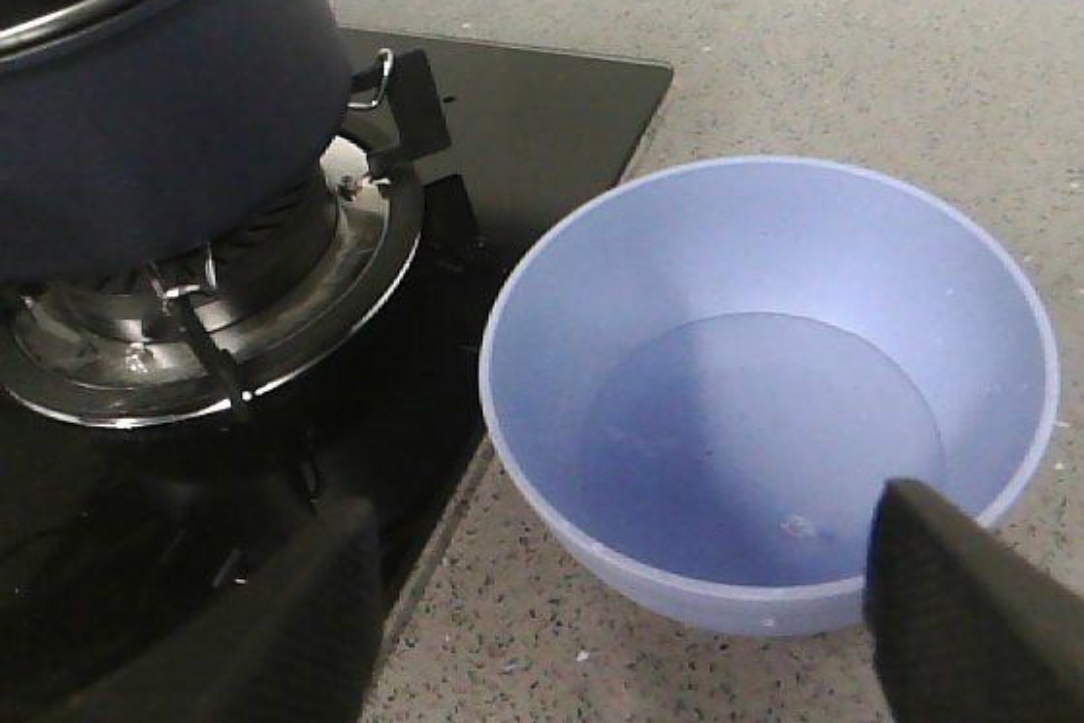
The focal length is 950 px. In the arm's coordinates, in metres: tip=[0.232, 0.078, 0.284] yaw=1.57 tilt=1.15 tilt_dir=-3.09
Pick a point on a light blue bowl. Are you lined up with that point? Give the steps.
Light blue bowl: pixel (739, 344)
Spot straight below the gripper: below the image
Error right in the image ≈ 0.024 m
Error up in the image ≈ 0.158 m
Image right, in the arm's axes = (cos(yaw), sin(yaw)) = (cos(1.57), sin(1.57)) = (0.001, 1.000)
Image up, in the arm's axes = (-sin(yaw), cos(yaw)) = (-1.000, 0.001)
Move = error right × image right + error up × image up = 0.024 × (0.001, 1.000) + 0.158 × (-1.000, 0.001) = (-0.158, 0.024) m
Target = tip + move = (0.232, 0.078) + (-0.158, 0.024) = (0.074, 0.102) m
Distance to move = √((-0.158)² + 0.024²) = 0.160 m
Lined up (within 0.02 m)? 0.160 ≥ 0.02, so no
